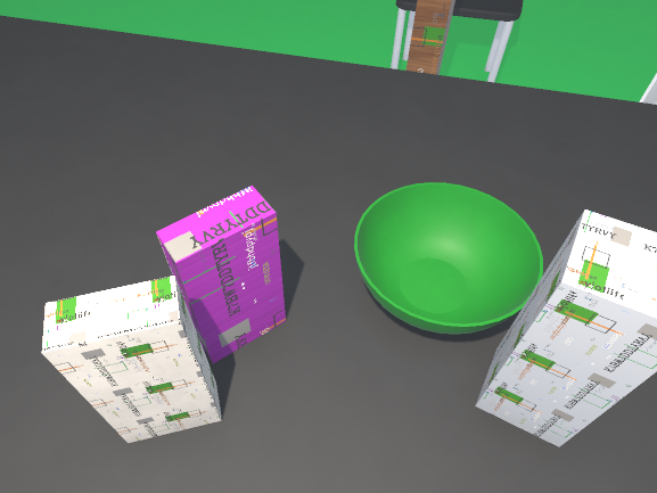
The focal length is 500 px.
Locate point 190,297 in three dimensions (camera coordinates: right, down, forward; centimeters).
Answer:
(-11.4, 4.2, 40.1)

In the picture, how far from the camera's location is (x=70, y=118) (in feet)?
2.439

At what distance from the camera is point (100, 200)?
0.637 metres

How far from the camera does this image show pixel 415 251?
1.926ft

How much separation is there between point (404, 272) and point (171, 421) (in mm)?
294

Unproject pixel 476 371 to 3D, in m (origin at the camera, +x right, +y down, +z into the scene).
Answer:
(0.144, 0.123, 0.504)

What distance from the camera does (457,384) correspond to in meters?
0.495

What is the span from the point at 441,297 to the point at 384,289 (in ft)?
0.204

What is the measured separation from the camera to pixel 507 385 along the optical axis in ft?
1.412

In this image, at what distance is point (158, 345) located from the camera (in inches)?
13.03

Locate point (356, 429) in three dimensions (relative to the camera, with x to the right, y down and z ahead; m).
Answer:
(0.026, 0.170, 0.464)

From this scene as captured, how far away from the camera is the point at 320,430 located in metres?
0.462

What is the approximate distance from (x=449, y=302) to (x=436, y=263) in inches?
2.04

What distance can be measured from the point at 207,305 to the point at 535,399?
0.927 feet

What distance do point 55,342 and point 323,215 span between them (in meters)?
0.379

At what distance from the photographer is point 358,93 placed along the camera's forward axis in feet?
2.579

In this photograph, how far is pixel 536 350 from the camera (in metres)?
0.379

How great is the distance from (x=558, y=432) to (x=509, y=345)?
89 millimetres
